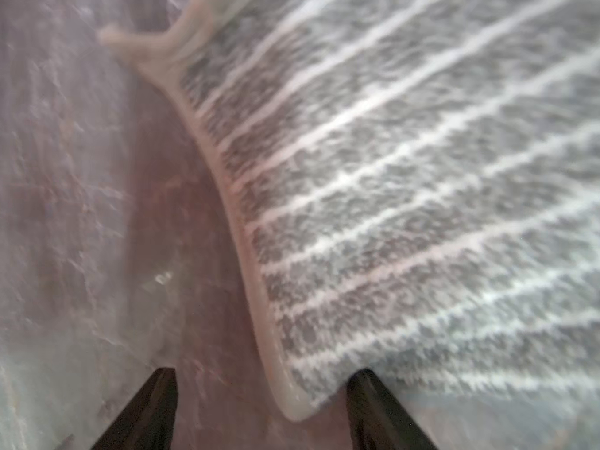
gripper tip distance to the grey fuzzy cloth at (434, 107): 8.6 centimeters
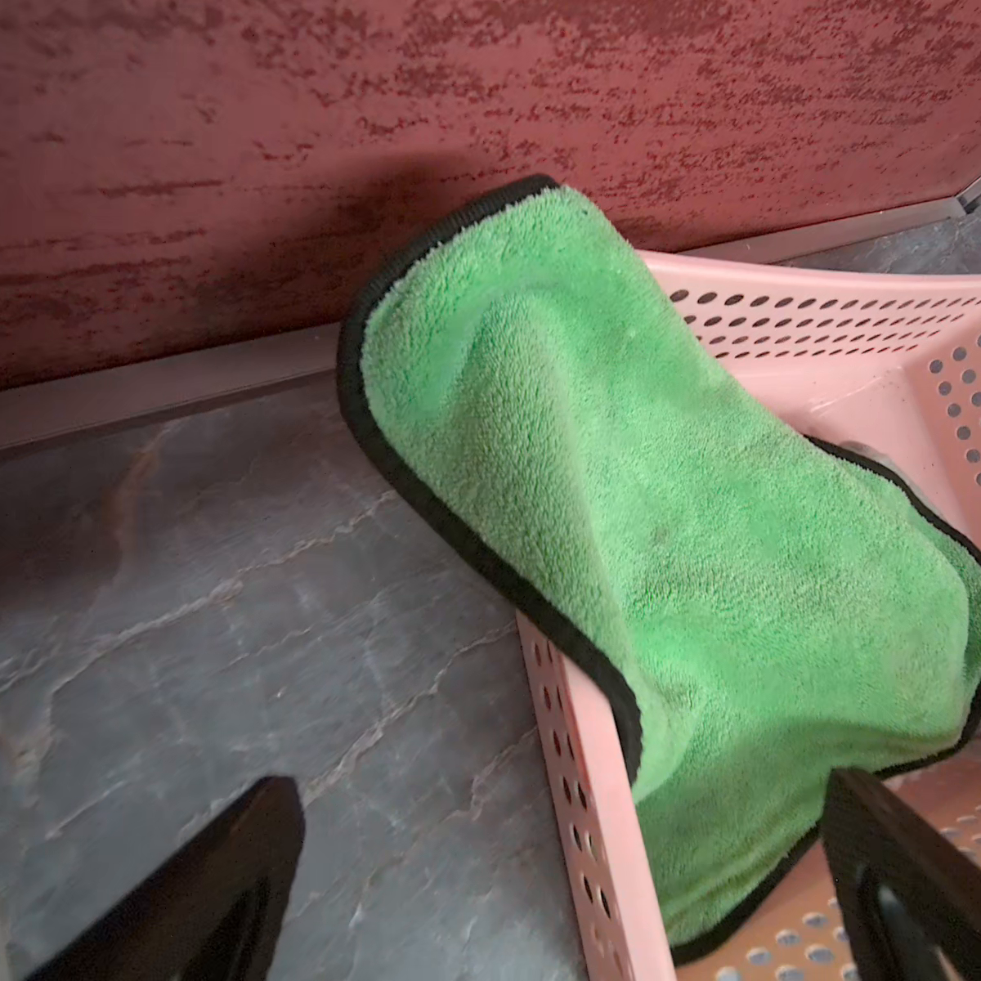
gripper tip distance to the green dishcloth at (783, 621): 16.4 centimeters
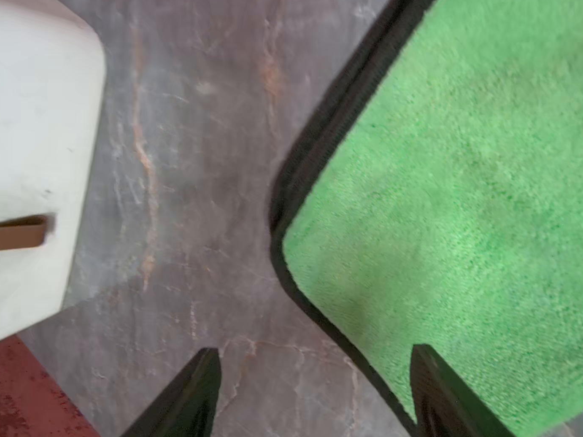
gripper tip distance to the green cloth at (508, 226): 9.2 centimeters
